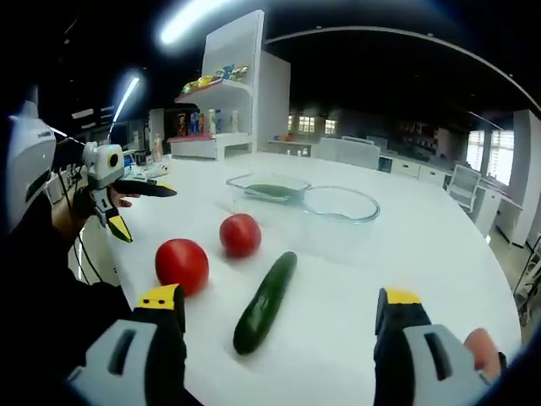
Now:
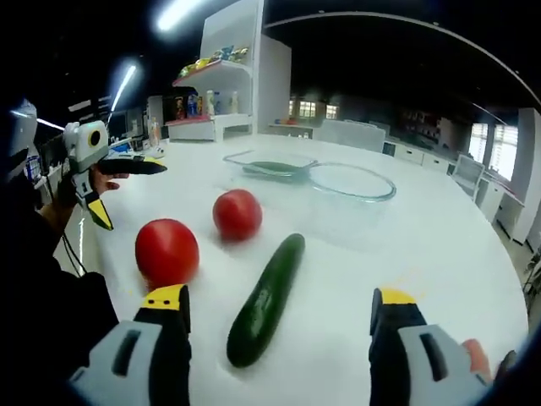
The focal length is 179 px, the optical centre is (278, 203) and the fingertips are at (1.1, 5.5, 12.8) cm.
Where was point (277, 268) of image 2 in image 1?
[273, 281]
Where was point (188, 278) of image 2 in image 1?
[199, 288]
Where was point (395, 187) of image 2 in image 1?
[379, 208]
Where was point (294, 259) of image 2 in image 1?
[287, 274]
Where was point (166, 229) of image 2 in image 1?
[181, 248]
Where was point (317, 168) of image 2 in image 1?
[311, 191]
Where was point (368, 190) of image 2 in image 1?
[356, 212]
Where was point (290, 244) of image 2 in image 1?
[284, 262]
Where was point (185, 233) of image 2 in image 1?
[198, 251]
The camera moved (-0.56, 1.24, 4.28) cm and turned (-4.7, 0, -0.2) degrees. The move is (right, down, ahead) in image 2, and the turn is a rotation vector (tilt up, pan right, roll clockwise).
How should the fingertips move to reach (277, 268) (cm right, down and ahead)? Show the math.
Same point in image 1: (273, 281)
Lens distortion: small
Without the rotation = (273, 281) rotated by (4.7, 0, 0.2) degrees = (273, 264)
Disparity in x = 273 - 277 = -4 px, too small to triangulate
Depth by eye ≈ 15.5 cm
Right of the camera ≈ -0.1 cm
Down from the camera ≈ 5.9 cm
From the fingertips = (right, down, depth) - fingertips = (-0.1, 5.9, 15.5) - (1.1, 5.5, 12.8) = (-1.2, 0.4, 2.7) cm
Would closing now pinch that exact spot? no
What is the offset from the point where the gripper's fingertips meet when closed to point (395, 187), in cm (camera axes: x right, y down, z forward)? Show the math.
Same point in image 1: (379, 208)
Lens distortion: too large to triangulate
Depth by eye ≈ 25.5 cm
Right of the camera ≈ 19.6 cm
Down from the camera ≈ -2.8 cm
From the fingertips = (right, down, depth) - fingertips = (19.6, -2.8, 25.5) - (1.1, 5.5, 12.8) = (18.5, -8.3, 12.7) cm
Would closing now pinch that exact spot? no
